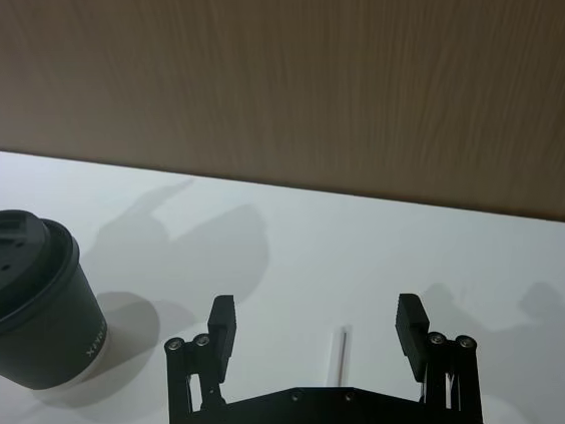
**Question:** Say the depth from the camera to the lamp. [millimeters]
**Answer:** No lamp in this image.

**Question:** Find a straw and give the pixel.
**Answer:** [340, 354]

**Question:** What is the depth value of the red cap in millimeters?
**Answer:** Not in this picture.

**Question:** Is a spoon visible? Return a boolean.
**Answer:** False

